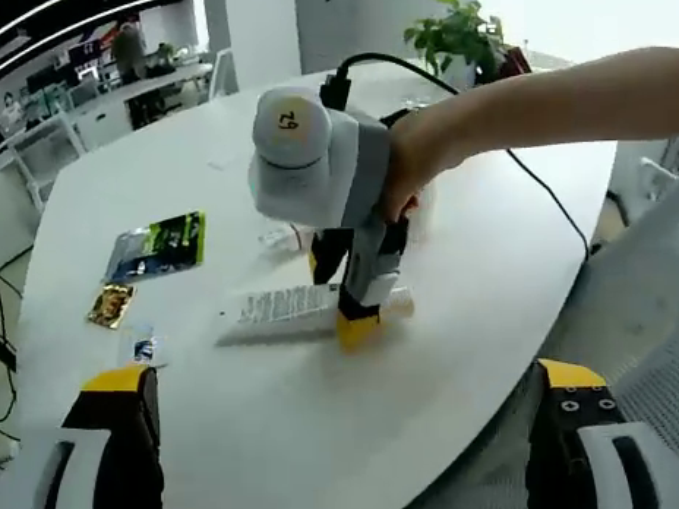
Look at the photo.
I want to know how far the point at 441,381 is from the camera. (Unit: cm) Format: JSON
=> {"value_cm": 23.7}
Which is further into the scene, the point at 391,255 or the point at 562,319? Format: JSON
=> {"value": "point at 562,319"}
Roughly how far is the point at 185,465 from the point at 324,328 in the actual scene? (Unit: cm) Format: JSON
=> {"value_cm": 18.2}
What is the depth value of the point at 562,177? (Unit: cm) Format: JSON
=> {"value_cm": 46.0}
